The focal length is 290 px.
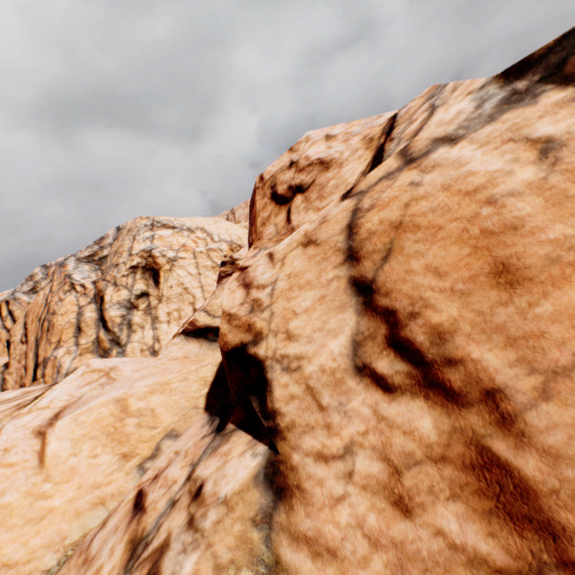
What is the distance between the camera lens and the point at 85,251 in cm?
2289

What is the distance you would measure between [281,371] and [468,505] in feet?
6.71

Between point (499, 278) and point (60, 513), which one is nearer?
point (499, 278)

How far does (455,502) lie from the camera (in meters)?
2.30

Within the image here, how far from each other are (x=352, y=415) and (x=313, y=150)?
580 centimetres

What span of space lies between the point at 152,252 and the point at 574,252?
20.6 m

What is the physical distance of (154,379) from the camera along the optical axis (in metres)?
6.95

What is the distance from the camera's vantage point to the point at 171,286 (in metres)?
18.5

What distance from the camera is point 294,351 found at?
3467 millimetres

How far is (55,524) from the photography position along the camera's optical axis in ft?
15.4

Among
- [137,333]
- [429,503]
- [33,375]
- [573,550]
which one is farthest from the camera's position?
[33,375]

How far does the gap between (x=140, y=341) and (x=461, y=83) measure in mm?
18534

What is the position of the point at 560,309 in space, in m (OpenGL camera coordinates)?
(2.05, -0.17, -2.16)

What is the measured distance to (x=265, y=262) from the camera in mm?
4660

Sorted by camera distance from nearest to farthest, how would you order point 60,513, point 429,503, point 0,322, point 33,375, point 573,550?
1. point 573,550
2. point 429,503
3. point 60,513
4. point 33,375
5. point 0,322

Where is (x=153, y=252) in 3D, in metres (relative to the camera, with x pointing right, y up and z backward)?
(-8.99, 2.31, -19.23)

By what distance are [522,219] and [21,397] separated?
36.8 ft

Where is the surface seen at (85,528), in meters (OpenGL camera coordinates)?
(-3.28, -3.92, -4.67)

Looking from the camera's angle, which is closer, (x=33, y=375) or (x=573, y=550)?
(x=573, y=550)

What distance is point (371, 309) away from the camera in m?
3.13

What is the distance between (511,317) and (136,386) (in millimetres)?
7270

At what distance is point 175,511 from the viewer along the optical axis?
316 centimetres

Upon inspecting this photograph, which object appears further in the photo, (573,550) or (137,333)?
(137,333)
